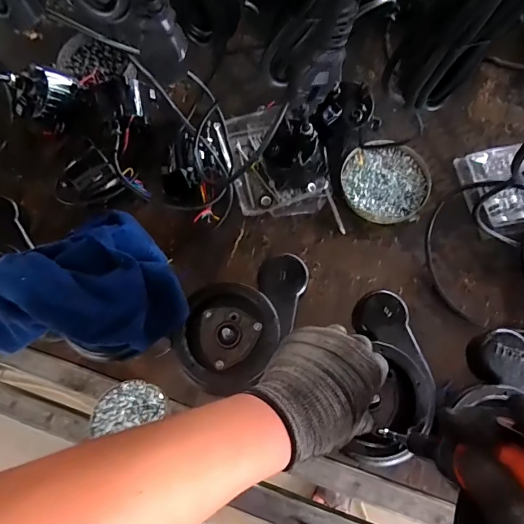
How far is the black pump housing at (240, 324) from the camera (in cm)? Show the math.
Edge pixels: (294, 254), (203, 388)
Real span ≈ 17.7 cm
Span in the image = √((294 - 203)² + (388 - 254)²) = 162 px
Focal length ≈ 420 px
Depth = focal length · real span / span in the image = 420 · 17.7 / 162 = 45.9 cm
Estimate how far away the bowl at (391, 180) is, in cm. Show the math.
Edge pixels: (340, 183), (431, 183)
Real span ≈ 15.0 cm
Span in the image = 431 - 340 = 91 px
Depth = focal length · real span / span in the image = 420 · 15.0 / 91 = 69.2 cm
